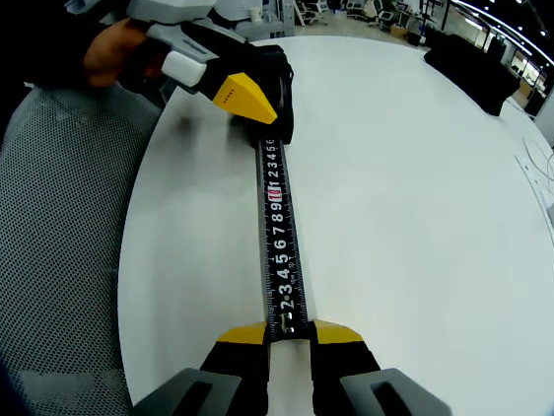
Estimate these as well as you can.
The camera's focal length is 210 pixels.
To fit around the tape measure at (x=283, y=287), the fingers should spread 0.8 in.
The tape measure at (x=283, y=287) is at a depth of 4.8 in.
